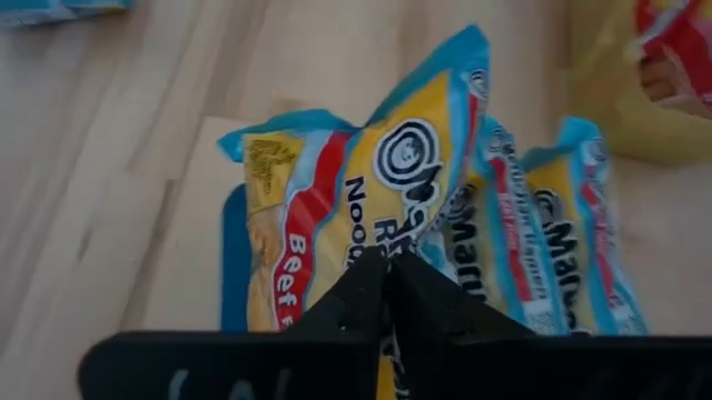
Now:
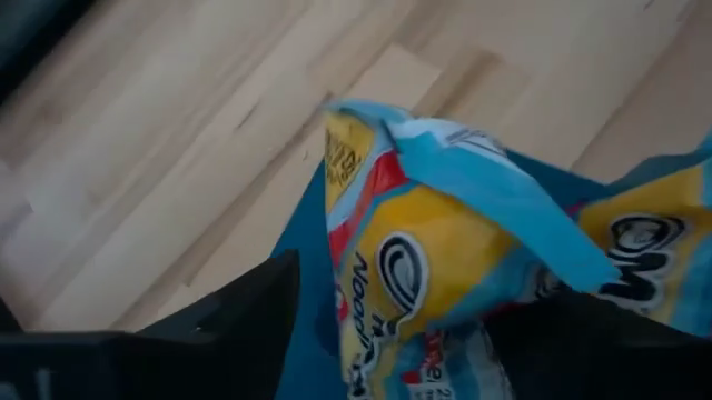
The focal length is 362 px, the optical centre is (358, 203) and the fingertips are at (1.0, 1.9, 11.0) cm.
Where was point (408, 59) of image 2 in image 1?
[228, 124]
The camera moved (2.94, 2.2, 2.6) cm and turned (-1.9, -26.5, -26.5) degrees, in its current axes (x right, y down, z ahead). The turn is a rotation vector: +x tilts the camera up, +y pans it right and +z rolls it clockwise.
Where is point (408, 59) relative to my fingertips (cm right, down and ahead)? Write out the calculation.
In image 1: (228, 124)
Lens distortion: small
With the camera's turn undone = (228, 124) rotated by (1.9, 26.5, 26.5) degrees = (445, 103)
Shift in y = 103 - 59 = 44 px
Pixels from centre = 103 - 203 = -100 px
Depth = (focal length * move down - pixels from centre * move ahead) / shift = (362 * 2.2 - (-100) * 2.6) / 44 = (796.4 - (-260)) / 44 = 1056.4 / 44 = 24.0 cm
Right of the camera = (x - centre x) * depth / focal length = (408 - 358) * 24.0 / 362 = 3.3 cm
Down from the camera = (y - centre y) * depth / focal length = (59 - 203) * 24.0 / 362 = -9.5 cm
From the fingertips = (right, down, depth) - fingertips = (3.3, -9.5, 24.0) - (1.0, 1.9, 11.0) = (2.3, -11.4, 13.0) cm
Would closing now pinch that exact spot? no
